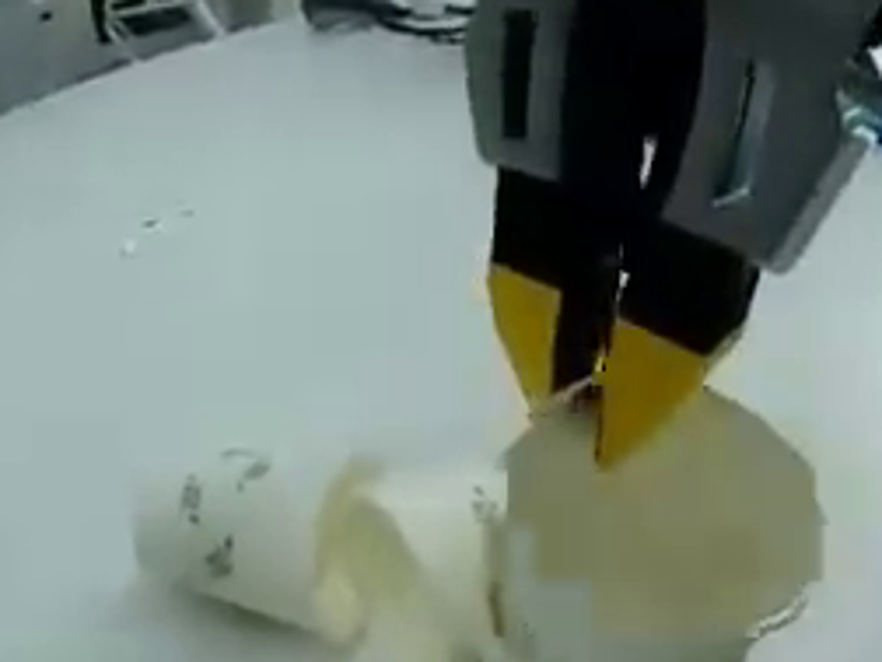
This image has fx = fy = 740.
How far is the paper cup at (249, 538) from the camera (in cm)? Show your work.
Real size ≈ 5.8 cm
Opposite edges: (244, 607), (257, 450)
Size in pixels = √((257 − 244)² + (607 − 450)²) = 158 px
Distance = focal length × real size ÷ size in pixels = 740 × 5.8 ÷ 158 = 27.2 cm
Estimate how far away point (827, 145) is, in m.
0.11
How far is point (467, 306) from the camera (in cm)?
44.5
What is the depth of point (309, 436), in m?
0.36
